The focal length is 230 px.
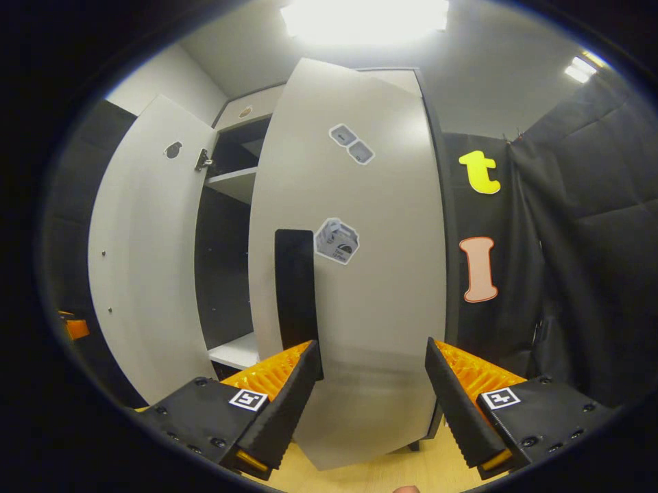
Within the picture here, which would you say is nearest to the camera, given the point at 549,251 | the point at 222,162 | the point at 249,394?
the point at 249,394

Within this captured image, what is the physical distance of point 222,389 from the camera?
7.0 centimetres

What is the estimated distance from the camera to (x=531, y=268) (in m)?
0.70

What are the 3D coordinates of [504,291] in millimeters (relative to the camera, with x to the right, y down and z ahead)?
(825, 247, 786)

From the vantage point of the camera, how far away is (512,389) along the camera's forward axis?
0.05m

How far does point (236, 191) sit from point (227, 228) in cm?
11.3

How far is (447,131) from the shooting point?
0.97 metres

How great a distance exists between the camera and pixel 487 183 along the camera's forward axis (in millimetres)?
886

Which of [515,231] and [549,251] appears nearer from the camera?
[549,251]

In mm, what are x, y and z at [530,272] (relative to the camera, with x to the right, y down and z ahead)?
(925, 138, 699)

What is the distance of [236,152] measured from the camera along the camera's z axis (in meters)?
0.53

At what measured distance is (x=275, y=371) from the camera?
0.10 metres

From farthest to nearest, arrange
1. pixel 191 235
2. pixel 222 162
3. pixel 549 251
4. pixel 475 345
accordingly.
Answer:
pixel 475 345
pixel 549 251
pixel 222 162
pixel 191 235

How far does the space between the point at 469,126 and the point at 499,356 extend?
1487 mm

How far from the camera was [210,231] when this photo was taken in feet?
1.58

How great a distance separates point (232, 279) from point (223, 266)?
0.05m

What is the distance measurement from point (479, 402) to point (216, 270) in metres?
0.56

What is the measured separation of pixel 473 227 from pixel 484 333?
0.61m

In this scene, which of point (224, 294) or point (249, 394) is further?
point (224, 294)

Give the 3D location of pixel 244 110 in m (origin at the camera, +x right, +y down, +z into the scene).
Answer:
(-0.243, -0.392, 0.436)

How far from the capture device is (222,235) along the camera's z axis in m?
0.53

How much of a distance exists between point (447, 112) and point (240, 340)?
5.306 ft

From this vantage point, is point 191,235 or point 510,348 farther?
point 510,348
